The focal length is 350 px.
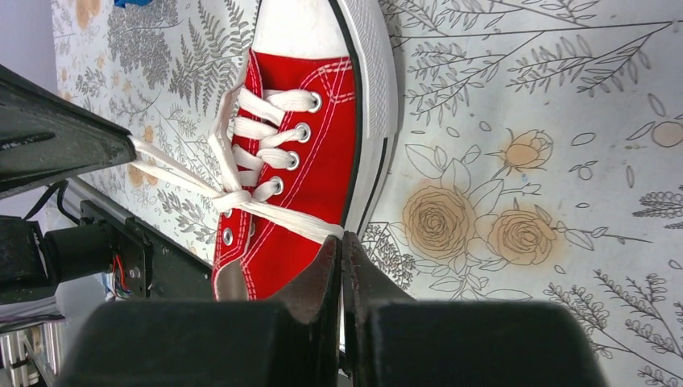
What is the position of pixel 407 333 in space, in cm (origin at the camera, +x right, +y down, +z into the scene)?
(0.6, 1.2, 3.2)

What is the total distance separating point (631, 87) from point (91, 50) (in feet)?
1.76

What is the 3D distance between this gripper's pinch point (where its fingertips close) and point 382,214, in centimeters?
5.9

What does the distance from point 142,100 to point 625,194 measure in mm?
408

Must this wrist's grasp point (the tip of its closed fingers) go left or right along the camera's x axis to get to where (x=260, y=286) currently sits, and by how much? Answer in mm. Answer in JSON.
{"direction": "left", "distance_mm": 46}

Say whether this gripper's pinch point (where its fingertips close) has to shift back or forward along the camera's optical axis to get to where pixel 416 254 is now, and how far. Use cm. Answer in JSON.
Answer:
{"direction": "forward", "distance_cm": 4.4}

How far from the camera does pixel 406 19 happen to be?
0.590ft

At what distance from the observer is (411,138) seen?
0.612 feet

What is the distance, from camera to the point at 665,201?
0.13 meters

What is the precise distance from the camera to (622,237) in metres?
0.14

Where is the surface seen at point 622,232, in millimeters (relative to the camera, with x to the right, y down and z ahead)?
(111, 14, 137)

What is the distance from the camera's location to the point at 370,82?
164 mm

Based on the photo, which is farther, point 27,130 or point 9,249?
point 9,249

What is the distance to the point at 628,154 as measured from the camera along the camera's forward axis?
0.13 meters

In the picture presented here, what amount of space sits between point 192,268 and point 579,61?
13.51 inches

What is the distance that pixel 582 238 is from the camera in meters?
0.15

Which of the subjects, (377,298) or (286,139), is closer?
(377,298)

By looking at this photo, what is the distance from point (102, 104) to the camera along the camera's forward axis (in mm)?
425

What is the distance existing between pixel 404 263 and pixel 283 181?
0.08 m

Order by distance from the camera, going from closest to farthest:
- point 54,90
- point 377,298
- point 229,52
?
point 377,298 < point 229,52 < point 54,90

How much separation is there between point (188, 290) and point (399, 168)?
0.896 feet

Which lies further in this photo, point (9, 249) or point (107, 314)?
point (9, 249)

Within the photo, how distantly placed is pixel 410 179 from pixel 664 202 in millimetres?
104

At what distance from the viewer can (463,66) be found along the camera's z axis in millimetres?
166

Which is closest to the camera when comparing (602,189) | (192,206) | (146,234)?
(602,189)

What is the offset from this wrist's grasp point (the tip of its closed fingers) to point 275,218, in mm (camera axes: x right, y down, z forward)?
(-32, -9, 15)

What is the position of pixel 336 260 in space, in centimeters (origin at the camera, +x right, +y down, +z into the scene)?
(-0.3, 2.0, 11.1)
